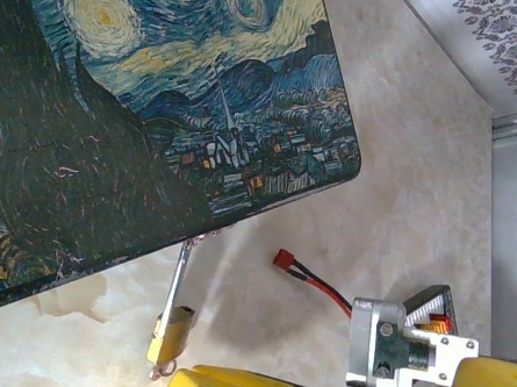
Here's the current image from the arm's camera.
Prompt: Where should a robot be, left or right of the painted box located at 88,104, to push it away from the side edge of the picture it's nearest? Answer in JSON.
Response: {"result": "left"}

Prompt: Suppose you stand behind the camera facing the same way. Which shoulder, left or right, is the painted box located at 88,104 farther from? Answer in JSON.
Response: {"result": "right"}

Prompt: With x counting up from the image's left edge, would assigning the padlock located at 170,334's x to the small plug located at 285,260 by mistake give an x that is too large or too small? Answer in JSON.
Response: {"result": "too small"}

Prompt: To check whether a tray fits between them, you run a ruler from the small plug located at 285,260 toward the padlock located at 170,334. Which way in the picture does it point, left or right? Answer in JSON.
Response: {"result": "left"}

